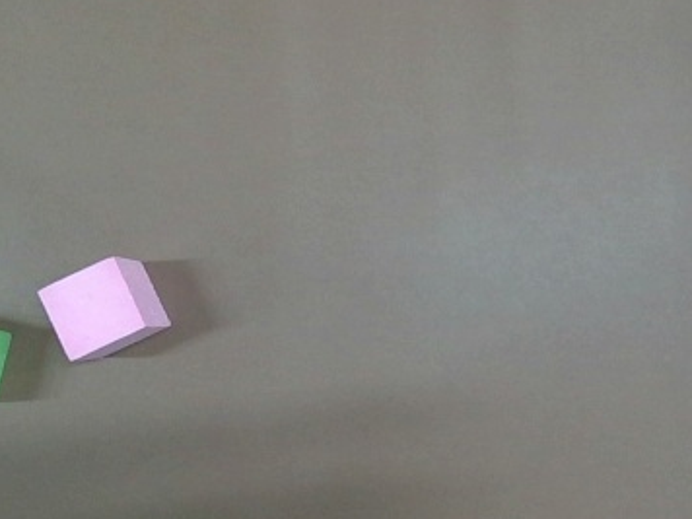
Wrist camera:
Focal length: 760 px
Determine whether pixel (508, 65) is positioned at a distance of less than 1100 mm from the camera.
Yes.
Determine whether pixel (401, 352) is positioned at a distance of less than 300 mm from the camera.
No.
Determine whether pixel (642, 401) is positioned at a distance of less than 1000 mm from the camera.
Yes.
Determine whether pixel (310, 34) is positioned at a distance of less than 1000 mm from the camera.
Yes.
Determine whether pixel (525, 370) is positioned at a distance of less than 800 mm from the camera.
Yes.
